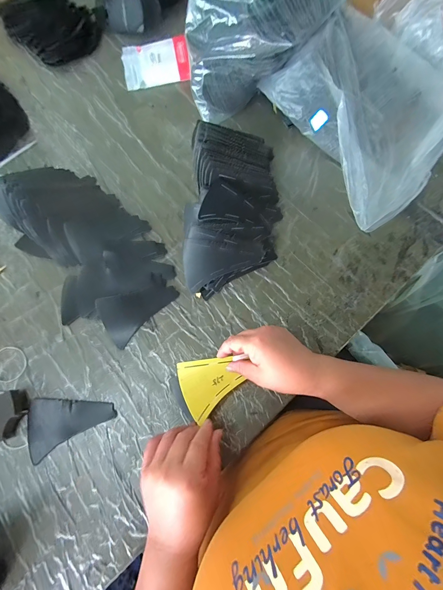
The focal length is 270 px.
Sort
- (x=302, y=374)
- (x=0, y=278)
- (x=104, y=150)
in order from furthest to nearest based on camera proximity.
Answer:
(x=104, y=150), (x=0, y=278), (x=302, y=374)

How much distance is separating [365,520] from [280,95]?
1.924ft

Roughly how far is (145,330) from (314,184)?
395 millimetres

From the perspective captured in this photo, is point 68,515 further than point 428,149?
No

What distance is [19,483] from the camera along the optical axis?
36.2cm

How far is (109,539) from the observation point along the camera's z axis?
337 millimetres

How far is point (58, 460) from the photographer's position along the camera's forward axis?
0.369 meters

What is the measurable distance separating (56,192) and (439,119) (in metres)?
0.624

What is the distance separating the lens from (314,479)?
238 mm

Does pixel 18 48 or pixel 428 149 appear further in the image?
pixel 18 48

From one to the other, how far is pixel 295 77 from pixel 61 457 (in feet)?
2.249

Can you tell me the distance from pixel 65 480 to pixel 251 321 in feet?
1.112

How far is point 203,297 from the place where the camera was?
43.4 cm

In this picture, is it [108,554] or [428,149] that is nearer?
[108,554]

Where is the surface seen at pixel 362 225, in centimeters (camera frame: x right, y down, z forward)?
(21.8, -10.8, 41.2)

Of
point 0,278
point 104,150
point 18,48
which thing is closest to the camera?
point 0,278

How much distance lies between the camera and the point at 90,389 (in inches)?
15.69

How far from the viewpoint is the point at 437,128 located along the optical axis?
41.0 cm

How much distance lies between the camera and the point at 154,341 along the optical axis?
1.370 ft

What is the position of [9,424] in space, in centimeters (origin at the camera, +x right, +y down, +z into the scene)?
(-29.4, 18.1, 37.0)

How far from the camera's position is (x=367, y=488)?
0.210 metres

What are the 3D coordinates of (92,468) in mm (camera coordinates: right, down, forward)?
(-178, 239, 366)

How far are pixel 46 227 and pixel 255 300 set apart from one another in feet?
1.215
